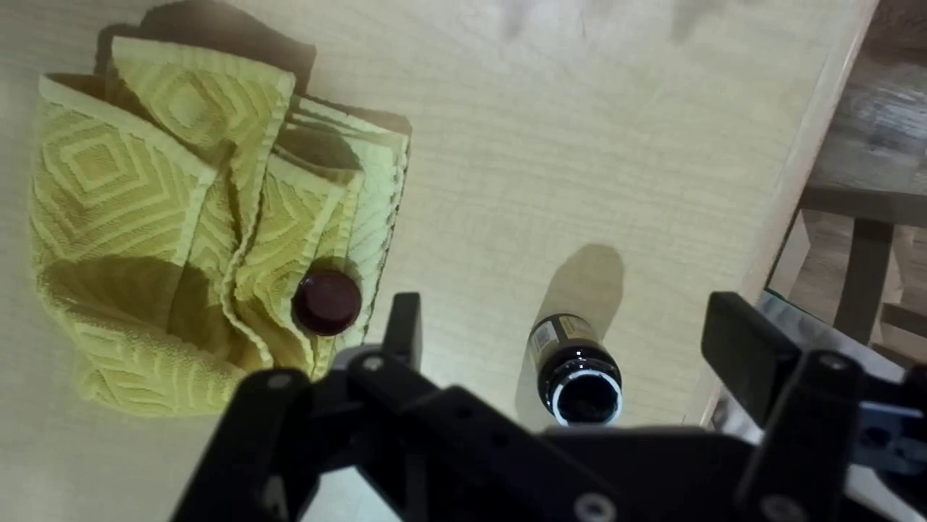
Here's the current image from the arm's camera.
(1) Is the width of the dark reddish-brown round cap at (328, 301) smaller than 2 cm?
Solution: no
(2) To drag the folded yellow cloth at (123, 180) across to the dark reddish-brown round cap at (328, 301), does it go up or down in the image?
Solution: down
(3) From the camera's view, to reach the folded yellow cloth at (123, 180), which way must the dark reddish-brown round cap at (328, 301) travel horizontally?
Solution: left
